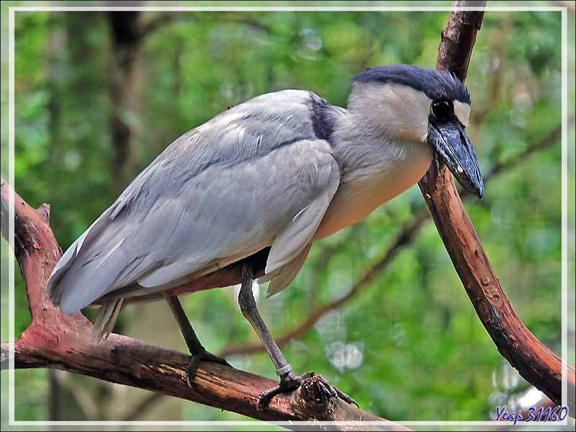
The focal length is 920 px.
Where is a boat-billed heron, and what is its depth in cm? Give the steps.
Position in the image: (266, 194)
Endpoints: (53, 299), (467, 93)
Size in pixels = √((467 - 53)² + (299 - 93)²) = 462 px
Physical size ≈ 40.0 cm
Distance = focal length × physical size / size in pixels = 920 × 40.0 / 462 = 79.7 cm
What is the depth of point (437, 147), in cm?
78.5
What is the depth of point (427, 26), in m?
1.120
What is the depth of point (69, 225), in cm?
104.7
